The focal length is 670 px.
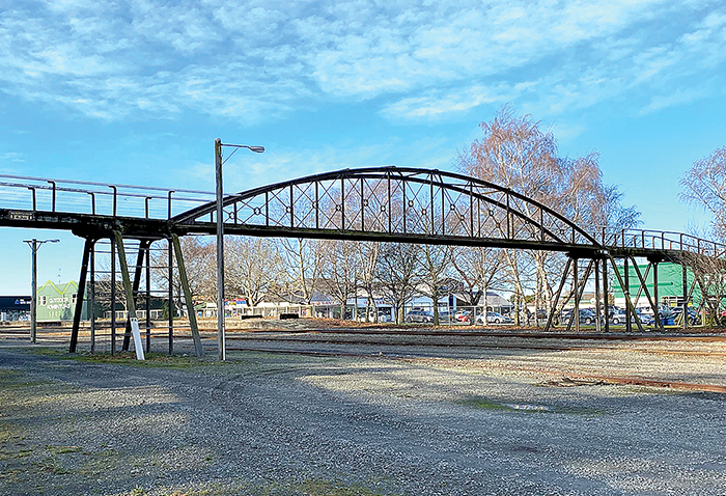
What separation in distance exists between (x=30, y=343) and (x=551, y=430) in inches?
1308

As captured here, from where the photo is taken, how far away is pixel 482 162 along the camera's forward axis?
46062 millimetres

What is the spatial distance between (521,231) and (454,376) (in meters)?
32.4

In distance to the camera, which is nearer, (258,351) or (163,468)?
(163,468)

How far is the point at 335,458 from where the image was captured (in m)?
7.30

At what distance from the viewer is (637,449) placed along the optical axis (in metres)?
7.61

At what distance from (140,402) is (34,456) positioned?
404 cm

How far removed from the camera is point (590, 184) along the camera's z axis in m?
46.4

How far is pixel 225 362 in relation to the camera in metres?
19.6

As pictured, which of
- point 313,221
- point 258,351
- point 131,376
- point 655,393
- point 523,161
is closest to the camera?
point 655,393

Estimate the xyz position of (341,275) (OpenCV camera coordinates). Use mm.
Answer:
(-1783, 2305, 56438)

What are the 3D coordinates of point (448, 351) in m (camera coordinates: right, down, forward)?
(3.07, 3.71, 24.17)

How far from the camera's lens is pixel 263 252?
68938mm

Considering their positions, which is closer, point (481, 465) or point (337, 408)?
point (481, 465)

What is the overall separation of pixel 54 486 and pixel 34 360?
1759 cm

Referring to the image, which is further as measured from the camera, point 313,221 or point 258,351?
point 313,221

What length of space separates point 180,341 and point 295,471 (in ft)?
102

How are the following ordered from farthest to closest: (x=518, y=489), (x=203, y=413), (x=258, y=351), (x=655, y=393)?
(x=258, y=351) > (x=655, y=393) > (x=203, y=413) > (x=518, y=489)

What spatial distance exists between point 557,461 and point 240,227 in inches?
835

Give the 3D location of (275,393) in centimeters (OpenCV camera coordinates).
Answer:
(-163, 271, 1251)

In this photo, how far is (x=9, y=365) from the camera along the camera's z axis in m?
19.7

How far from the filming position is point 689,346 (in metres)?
24.2

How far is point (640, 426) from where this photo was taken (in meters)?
8.98
